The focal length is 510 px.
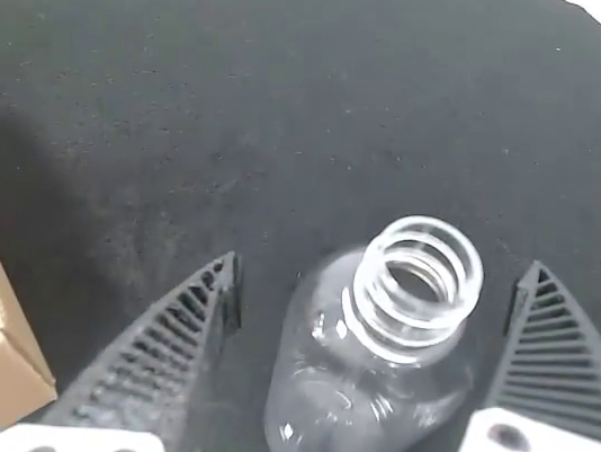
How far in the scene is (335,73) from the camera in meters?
0.269

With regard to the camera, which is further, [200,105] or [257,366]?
[200,105]

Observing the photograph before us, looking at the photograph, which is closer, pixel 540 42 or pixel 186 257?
pixel 186 257

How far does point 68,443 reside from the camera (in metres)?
0.077

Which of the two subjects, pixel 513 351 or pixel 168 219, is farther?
pixel 168 219

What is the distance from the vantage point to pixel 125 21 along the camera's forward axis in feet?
0.910

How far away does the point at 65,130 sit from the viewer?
9.24 inches

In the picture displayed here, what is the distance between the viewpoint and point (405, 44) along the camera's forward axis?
28.6 centimetres

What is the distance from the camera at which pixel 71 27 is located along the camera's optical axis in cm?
27.2

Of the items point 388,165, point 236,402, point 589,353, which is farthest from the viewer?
point 388,165

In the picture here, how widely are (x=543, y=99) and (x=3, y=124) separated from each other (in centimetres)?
26.8

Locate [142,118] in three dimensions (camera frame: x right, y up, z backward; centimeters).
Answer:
(-7.5, 5.1, -24.2)

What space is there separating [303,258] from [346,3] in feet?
0.568

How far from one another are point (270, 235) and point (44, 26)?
0.175 meters

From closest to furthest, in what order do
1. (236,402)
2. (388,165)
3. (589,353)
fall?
(589,353), (236,402), (388,165)

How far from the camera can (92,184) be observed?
0.221 m

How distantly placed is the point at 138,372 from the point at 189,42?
0.220 m

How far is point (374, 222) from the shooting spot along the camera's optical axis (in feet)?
0.732

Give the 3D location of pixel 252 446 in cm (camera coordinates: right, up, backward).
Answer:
(-1.6, -7.4, -17.5)

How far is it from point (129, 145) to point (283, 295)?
100mm

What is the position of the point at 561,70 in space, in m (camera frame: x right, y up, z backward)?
(0.146, 0.087, -0.286)

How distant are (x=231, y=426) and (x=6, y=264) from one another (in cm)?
10.7

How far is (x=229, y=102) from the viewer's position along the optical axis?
25.2 cm
